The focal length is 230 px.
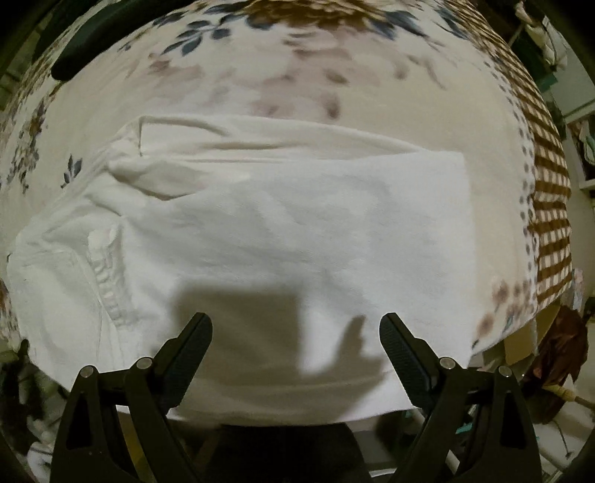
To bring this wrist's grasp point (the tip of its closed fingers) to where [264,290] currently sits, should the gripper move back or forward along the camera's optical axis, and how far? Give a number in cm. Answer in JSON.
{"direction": "forward", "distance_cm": 3.7}

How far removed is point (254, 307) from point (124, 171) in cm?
17.3

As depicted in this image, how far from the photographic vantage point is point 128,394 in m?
0.05

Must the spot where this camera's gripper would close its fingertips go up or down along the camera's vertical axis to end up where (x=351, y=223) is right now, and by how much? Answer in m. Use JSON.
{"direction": "up", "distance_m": 0.058}

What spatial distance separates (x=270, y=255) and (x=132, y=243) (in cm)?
12.3

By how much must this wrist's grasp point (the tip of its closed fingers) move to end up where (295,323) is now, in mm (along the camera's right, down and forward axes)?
(-1, 17, 38)

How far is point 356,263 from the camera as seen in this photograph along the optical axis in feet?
0.55

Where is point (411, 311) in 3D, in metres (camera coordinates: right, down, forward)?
(0.098, 0.050, 0.170)

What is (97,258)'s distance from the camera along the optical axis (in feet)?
0.50

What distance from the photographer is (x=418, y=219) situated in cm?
16.7

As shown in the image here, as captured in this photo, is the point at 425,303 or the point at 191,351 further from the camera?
the point at 425,303

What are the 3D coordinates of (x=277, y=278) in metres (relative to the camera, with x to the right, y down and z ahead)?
(-0.012, 0.019, 0.166)

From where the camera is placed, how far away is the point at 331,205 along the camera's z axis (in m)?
0.16

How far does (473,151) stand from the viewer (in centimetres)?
17.4

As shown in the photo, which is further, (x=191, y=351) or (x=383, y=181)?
(x=383, y=181)

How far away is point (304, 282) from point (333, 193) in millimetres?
69

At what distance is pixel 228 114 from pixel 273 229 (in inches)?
4.70

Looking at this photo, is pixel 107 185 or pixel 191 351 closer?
pixel 191 351

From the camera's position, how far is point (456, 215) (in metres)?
0.17

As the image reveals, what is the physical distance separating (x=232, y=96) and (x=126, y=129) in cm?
12.2

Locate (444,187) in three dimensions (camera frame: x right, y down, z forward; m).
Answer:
(0.135, -0.058, 0.168)

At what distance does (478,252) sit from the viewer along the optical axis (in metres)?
0.18

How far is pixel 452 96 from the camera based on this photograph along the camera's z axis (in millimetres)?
171

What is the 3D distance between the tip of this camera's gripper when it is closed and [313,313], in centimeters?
4.2

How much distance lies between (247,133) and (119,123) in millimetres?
165
